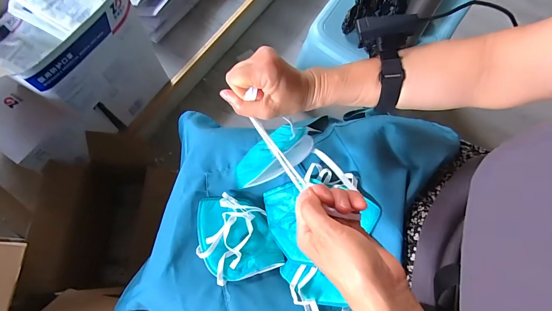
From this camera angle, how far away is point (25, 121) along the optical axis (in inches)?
25.62

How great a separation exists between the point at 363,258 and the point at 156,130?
82.4 centimetres

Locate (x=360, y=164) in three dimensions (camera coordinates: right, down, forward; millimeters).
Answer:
(117, 12, 407)

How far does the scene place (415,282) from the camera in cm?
31.9

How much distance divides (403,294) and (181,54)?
96.4 centimetres

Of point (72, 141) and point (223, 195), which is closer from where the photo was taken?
point (223, 195)

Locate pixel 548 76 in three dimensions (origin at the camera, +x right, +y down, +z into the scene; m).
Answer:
(0.251, -0.073, 0.272)

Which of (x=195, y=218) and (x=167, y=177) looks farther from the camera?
(x=167, y=177)

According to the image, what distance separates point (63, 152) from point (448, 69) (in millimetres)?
783

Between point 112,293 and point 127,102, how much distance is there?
461 mm

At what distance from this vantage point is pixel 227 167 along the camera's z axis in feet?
1.47

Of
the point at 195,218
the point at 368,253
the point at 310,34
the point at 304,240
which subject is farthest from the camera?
the point at 310,34

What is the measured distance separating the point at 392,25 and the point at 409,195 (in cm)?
20.3

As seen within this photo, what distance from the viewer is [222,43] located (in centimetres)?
99.9

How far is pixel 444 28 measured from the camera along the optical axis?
0.78m

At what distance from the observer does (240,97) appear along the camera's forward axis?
13.44 inches

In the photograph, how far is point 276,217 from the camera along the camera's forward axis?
428 millimetres

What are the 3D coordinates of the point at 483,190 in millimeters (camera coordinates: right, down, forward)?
(167, 28, 239)

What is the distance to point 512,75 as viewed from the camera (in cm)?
29.7

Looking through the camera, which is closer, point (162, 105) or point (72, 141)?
point (72, 141)

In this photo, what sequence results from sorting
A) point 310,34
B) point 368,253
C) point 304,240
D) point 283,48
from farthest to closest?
point 283,48, point 310,34, point 304,240, point 368,253

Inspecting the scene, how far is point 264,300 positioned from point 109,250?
0.62m

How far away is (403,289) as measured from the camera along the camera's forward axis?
0.24 meters
